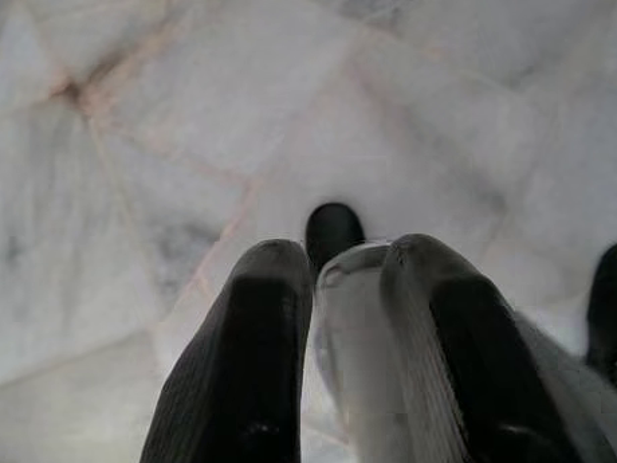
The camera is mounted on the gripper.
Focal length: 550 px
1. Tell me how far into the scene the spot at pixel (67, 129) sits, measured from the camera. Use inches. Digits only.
27.2
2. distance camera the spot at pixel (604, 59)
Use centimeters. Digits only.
63.3
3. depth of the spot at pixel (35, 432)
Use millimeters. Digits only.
703
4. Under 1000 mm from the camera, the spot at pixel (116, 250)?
yes
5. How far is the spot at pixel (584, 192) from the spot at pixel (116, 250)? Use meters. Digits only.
0.574
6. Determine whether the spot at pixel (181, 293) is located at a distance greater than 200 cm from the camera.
no
